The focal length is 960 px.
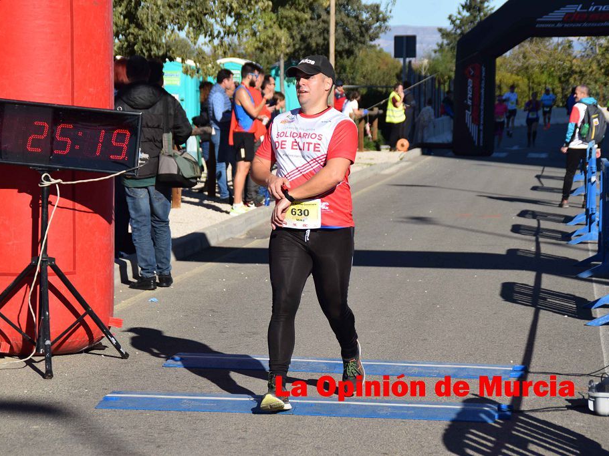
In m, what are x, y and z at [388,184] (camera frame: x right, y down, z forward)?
(1.75, -0.91, 20.21)

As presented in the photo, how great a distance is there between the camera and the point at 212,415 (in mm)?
5261

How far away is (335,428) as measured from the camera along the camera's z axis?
5045mm

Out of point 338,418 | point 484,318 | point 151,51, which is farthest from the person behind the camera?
point 151,51

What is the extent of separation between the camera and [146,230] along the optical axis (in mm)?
8798

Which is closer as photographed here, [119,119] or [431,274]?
[119,119]

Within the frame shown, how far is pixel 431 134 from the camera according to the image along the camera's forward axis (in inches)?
1270

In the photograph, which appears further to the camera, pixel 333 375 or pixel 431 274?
pixel 431 274

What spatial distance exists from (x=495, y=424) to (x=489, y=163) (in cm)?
2091

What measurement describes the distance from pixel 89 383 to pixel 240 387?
94 cm

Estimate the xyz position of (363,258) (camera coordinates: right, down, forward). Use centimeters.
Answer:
(67, 34, 1105)

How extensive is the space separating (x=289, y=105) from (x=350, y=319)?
2778cm

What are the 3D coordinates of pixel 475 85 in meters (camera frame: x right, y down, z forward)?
(4.83, -4.02, 27.25)

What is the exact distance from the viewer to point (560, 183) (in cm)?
2021

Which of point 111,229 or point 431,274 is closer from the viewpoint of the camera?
point 111,229

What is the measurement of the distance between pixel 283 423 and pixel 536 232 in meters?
8.82

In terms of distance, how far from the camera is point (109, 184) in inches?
268

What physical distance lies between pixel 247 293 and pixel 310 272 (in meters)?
3.59

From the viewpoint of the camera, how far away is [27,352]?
6.56 metres

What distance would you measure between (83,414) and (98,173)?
1.94m

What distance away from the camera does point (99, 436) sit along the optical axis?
16.1ft

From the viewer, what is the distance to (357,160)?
25328 millimetres

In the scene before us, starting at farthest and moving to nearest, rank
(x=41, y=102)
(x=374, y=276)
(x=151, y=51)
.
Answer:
(x=151, y=51), (x=374, y=276), (x=41, y=102)
